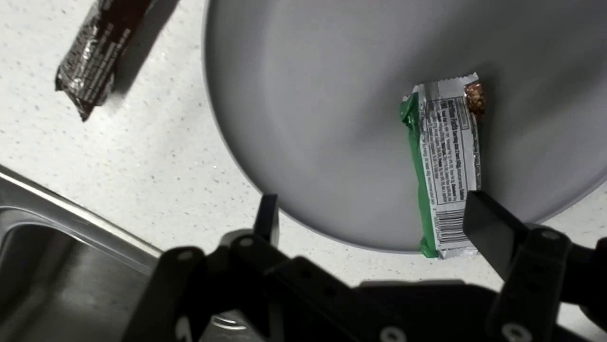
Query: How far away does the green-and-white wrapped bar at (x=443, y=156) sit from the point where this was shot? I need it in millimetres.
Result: I'd estimate 211 millimetres.
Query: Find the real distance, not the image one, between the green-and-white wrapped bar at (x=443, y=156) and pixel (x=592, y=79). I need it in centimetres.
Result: ~9.5 centimetres
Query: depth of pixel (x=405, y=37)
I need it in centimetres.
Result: 20.1 centimetres from the camera.
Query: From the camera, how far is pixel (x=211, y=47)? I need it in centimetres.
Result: The depth is 20.2 centimetres.
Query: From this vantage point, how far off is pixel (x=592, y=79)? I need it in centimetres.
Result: The camera is 20.2 centimetres from pixel (x=592, y=79).
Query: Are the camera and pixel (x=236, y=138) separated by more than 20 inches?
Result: no
